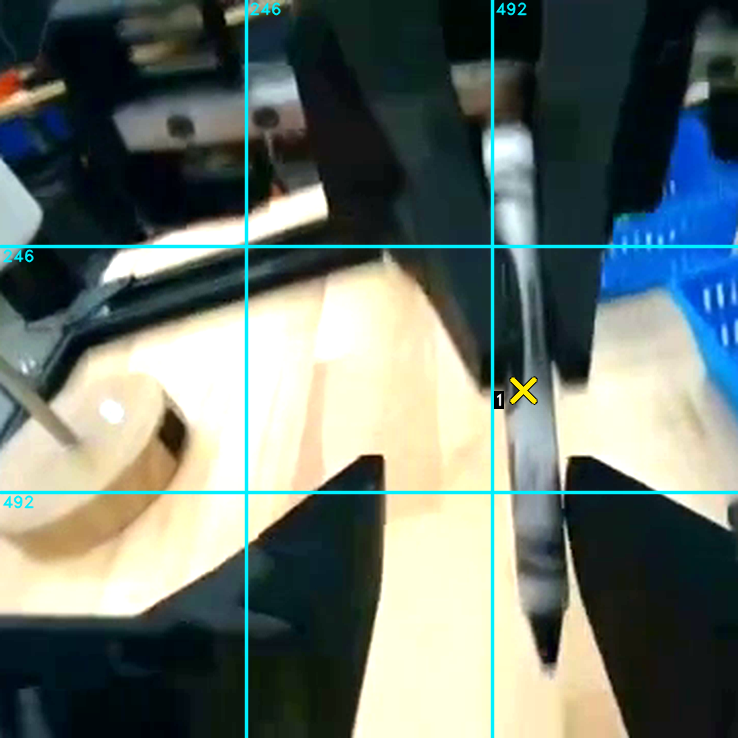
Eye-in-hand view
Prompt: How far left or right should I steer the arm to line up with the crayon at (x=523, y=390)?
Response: right by 0.6 cm

